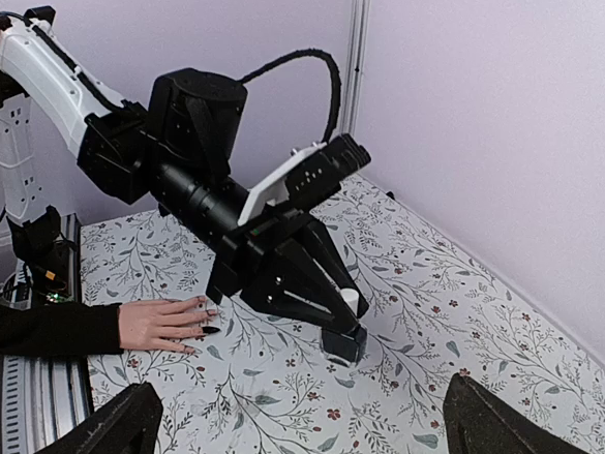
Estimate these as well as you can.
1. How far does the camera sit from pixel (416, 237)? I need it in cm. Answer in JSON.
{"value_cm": 70.9}
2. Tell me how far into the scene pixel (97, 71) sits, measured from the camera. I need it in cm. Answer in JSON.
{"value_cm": 57.6}
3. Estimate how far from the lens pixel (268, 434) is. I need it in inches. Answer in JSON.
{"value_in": 14.0}
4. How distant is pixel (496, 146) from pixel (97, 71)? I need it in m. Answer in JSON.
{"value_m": 0.790}
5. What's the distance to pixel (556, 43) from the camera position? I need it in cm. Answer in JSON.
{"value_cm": 41.9}
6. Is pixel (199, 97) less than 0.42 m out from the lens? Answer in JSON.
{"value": true}
